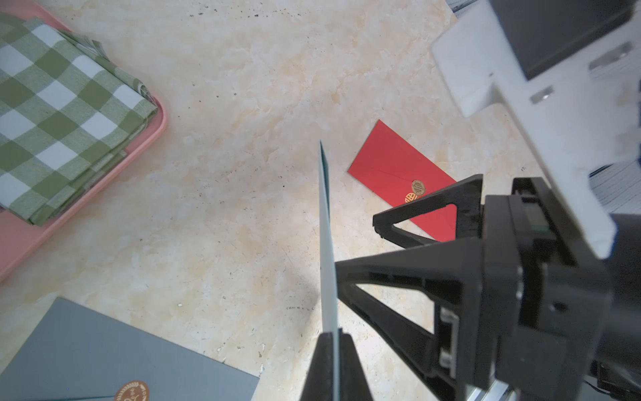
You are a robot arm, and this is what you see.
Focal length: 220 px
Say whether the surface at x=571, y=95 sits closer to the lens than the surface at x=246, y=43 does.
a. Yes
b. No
a.
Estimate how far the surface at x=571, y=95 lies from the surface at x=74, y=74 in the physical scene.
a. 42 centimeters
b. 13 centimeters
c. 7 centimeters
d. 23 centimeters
a.
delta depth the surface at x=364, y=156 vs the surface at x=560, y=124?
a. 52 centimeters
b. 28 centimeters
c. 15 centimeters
b.
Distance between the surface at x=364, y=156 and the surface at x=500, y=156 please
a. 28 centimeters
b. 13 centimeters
a.
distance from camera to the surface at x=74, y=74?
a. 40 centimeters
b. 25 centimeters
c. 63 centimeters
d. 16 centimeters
b.
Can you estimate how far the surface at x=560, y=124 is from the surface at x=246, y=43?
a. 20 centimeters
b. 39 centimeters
b.
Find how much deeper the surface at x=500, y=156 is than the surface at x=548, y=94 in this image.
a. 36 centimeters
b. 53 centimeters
a.
